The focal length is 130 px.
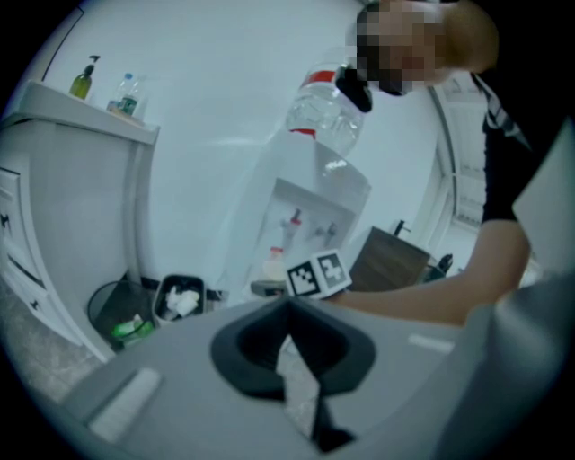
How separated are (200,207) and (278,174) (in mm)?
420

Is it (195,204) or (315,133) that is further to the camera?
(195,204)

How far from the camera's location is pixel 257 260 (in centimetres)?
33.1

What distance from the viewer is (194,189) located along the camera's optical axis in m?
0.461

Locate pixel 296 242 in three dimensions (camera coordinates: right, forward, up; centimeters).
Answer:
(1.9, 35.4, -3.5)

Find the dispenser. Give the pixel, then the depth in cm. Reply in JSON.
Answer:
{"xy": [314, 211], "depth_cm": 33.7}

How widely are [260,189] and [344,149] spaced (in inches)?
12.06

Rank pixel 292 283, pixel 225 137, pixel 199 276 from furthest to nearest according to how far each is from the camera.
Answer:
pixel 199 276 → pixel 225 137 → pixel 292 283

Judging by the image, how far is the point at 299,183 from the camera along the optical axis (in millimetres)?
263

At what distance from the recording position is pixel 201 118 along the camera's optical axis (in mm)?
373

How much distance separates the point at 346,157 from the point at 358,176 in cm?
46.1

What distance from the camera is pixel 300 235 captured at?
0.352m

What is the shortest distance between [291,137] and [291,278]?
25.2 cm

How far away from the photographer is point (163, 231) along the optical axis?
456 mm

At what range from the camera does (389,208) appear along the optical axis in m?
0.994

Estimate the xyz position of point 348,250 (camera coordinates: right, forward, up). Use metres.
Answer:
(0.447, 0.964, -0.160)

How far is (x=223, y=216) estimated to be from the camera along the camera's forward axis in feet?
1.781

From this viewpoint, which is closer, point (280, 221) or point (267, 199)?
point (267, 199)
